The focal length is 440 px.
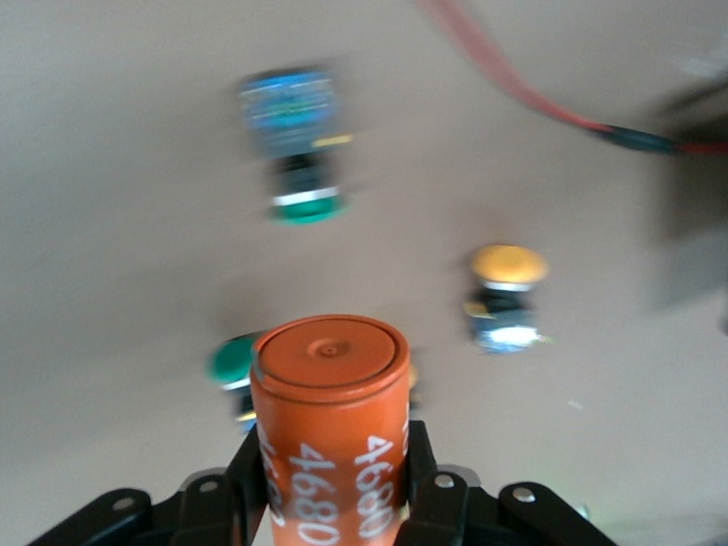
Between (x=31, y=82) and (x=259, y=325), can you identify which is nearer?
(x=31, y=82)

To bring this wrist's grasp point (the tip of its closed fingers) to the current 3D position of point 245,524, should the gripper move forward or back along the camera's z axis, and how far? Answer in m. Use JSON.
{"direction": "back", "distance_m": 0.042}

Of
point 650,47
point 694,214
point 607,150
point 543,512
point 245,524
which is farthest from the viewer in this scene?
point 694,214

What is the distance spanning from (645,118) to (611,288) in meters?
0.13

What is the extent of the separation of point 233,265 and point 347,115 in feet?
0.39

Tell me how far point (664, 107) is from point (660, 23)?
5.0 centimetres

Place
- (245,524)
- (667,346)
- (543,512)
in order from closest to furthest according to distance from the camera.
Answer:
(543,512) < (245,524) < (667,346)

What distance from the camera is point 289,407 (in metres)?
0.11

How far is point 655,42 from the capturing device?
25.2cm

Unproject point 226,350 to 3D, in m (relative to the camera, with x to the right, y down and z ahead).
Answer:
(-0.098, 0.051, 0.305)

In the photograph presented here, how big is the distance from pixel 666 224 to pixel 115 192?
0.37 metres

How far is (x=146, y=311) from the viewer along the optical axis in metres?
0.29

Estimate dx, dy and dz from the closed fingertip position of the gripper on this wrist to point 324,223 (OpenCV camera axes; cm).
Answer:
(-1.7, -9.7, 11.5)

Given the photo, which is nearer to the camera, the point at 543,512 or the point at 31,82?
the point at 543,512

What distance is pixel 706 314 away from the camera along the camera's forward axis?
381mm

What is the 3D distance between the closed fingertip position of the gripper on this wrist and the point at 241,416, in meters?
0.19

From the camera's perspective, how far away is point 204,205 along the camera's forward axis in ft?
0.85

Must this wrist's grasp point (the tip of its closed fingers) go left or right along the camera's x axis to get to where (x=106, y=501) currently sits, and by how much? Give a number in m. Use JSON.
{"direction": "left", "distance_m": 0.053}

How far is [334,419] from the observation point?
106 mm

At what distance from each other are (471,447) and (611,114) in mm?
314

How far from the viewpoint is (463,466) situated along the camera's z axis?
442 millimetres

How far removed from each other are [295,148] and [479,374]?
24.5 cm

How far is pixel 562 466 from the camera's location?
47.5cm

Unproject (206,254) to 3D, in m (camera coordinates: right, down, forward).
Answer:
(-0.102, -0.015, 0.277)

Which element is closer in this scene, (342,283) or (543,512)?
(543,512)

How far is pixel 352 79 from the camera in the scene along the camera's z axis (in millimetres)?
237

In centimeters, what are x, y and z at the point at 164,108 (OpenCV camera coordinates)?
(-10.7, -8.9, 22.9)
